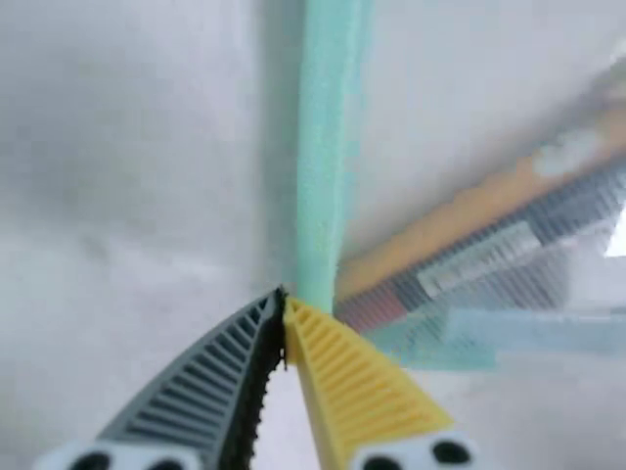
<question>Tell me how far into the scene the spot at pixel 277,176 sits, measured from the camera.
a: 12.6 cm
b: 41.9 cm
c: 76.4 cm
d: 23.0 cm</question>
<answer>a</answer>
<question>Tell me the distance from the viewpoint to the pen @ 455,223.
a: 60.3 cm
b: 23.0 cm
c: 37.2 cm
d: 14.2 cm</question>
<answer>d</answer>
<question>Given the spot at pixel 493,282 and the spot at pixel 83,406, return the one closer to the camera.
a: the spot at pixel 493,282
b: the spot at pixel 83,406</question>
<answer>a</answer>
